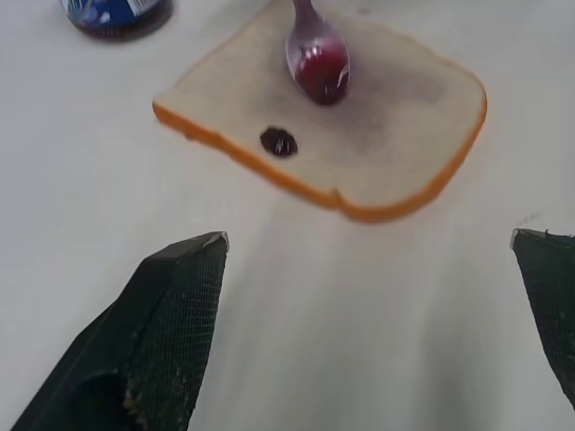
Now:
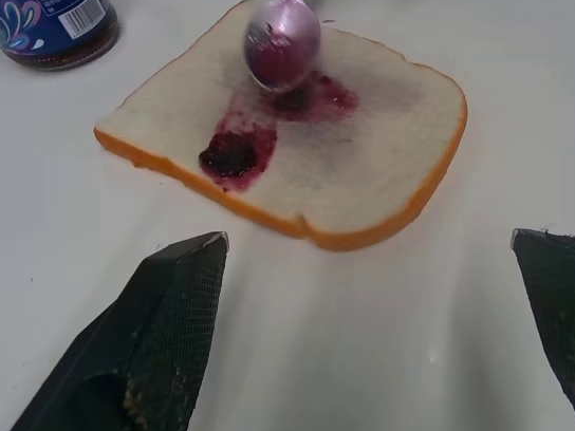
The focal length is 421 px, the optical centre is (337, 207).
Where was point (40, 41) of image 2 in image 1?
[106, 15]
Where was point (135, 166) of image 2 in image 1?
[188, 139]
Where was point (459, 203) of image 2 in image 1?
[473, 188]
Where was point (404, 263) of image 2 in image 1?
[422, 237]
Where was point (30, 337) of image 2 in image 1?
[103, 277]
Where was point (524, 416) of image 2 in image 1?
[515, 368]
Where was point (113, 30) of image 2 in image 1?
[168, 8]
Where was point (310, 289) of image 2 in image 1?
[340, 254]
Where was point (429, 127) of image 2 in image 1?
[452, 119]
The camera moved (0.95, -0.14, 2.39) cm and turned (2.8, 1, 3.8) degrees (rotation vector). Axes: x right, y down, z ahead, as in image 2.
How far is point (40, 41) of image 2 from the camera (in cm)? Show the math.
Match in image 1: (106, 15)
Lens distortion: small
Corrected for the turn = (106, 15) rotated by (-2.8, -1, -3.8) degrees = (90, 53)
Disparity in x = 90 − 40 = 50 px
Pixels from centre = 90 − 337 = -247 px
Depth = (focal length × move right − pixels from centre × move ahead) ÷ disparity = (421 × 0.95 − (-247) × 2.39) ÷ 50 = (399.95 − (-590.33)) ÷ 50 = 990.28 ÷ 50 = 19.8 cm
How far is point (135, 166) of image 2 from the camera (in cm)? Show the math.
Match in image 1: (188, 139)
Lens distortion: small
Corrected for the turn = (188, 139) rotated by (-2.8, -1, -3.8) degrees = (177, 170)
Disparity in x = 177 − 135 = 42 px
Pixels from centre = 177 − 337 = -160 px
Depth = (focal length × move right − pixels from centre × move ahead) ÷ disparity = (421 × 0.95 − (-160) × 2.39) ÷ 42 = (399.95 − (-382.4)) ÷ 42 = 782.35 ÷ 42 = 18.6 cm
